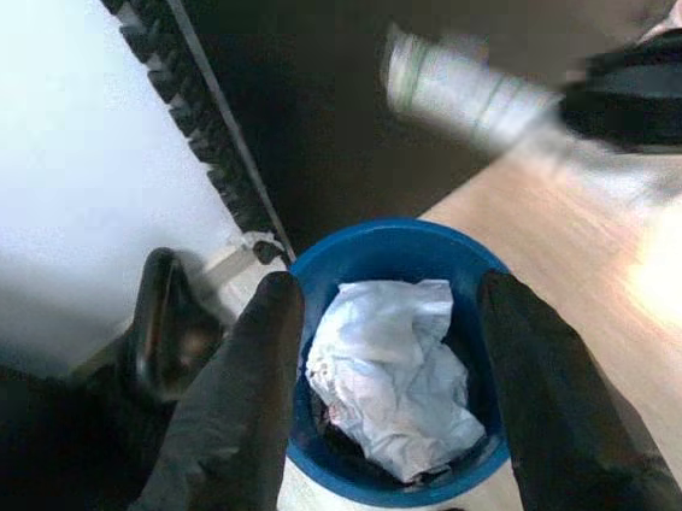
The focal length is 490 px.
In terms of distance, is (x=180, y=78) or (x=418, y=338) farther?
(x=418, y=338)

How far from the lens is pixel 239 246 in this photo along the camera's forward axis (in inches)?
32.43

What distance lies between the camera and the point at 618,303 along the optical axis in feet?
2.541

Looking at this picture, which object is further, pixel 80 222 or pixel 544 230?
pixel 544 230

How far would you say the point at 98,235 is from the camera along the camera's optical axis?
24.54 inches

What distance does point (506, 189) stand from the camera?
2.865ft

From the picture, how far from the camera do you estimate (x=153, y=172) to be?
1.959ft

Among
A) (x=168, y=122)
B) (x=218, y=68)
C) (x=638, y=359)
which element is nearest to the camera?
(x=218, y=68)

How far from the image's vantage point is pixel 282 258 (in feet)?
2.753

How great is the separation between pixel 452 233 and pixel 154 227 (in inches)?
15.76

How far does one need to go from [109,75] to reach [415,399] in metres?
0.484

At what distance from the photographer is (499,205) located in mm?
863

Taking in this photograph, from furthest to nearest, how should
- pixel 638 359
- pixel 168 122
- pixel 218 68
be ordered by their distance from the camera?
pixel 638 359 > pixel 168 122 > pixel 218 68

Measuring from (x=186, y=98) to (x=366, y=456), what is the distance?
1.452 feet

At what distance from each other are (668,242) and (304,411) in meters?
0.651

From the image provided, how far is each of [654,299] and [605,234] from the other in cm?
12.6

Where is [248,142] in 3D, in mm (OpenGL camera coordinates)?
(-93, 114, -492)

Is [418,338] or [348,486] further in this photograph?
[418,338]

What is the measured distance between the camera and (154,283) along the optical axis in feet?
1.952

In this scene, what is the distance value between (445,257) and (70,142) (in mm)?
431

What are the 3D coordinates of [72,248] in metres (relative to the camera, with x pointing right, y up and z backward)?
(-0.340, 0.009, -0.617)

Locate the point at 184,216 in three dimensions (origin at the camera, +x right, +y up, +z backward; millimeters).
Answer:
(-222, 56, -695)

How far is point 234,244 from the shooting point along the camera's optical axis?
2.669 ft
